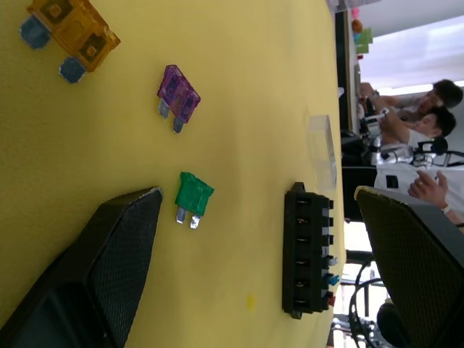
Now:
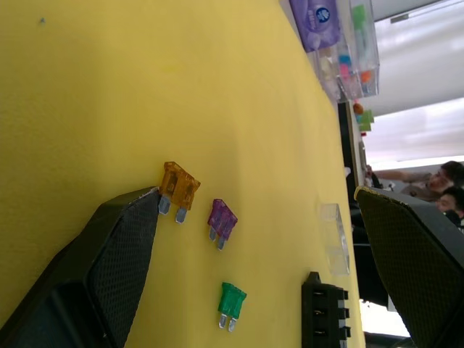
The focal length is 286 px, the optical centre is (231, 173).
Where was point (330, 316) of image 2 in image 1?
[313, 224]
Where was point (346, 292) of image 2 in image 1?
[331, 202]
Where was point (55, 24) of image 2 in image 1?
out of view
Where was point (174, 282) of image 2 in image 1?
[101, 159]
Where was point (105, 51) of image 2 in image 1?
out of view
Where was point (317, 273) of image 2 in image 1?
[302, 183]
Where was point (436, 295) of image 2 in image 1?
on the gripper
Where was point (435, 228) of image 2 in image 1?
on the gripper
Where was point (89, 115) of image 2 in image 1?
out of view
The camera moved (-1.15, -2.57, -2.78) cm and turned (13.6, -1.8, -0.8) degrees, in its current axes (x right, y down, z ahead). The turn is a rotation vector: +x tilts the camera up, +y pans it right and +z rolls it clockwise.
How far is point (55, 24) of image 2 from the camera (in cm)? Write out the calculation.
Same point in image 1: out of view, so can't triangulate
Estimated depth ≈ 7.5 cm
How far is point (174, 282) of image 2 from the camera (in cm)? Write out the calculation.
Same point in image 1: (101, 159)
Lens distortion: small
Corrected for the turn = (101, 159) rotated by (-13.6, 1.8, 0.8) degrees = (109, 225)
Shift in x = 109 − 174 = -65 px
Pixels from centre = 109 − 231 = -122 px
Depth = (focal length × move right − pixels from centre × move ahead) ÷ shift = (286 × (-1.15) − (-122) × (-2.78)) ÷ (-65) = (-328.9 − 339.16) ÷ (-65) = -668.06 ÷ (-65) = 10.3 cm
